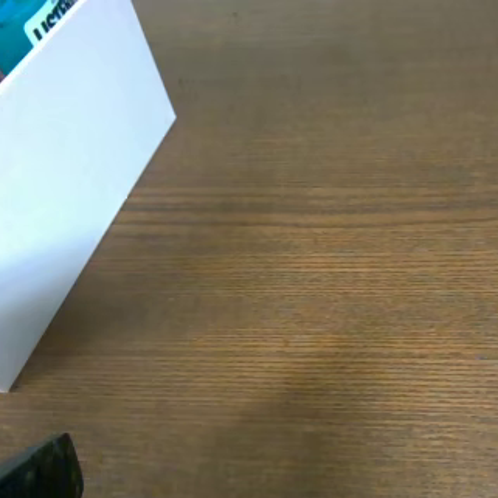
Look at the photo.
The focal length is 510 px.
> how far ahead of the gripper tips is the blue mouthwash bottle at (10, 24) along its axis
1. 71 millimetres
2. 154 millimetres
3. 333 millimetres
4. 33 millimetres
2
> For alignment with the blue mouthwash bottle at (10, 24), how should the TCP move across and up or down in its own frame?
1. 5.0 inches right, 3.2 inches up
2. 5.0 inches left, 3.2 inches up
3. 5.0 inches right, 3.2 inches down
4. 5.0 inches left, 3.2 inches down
2
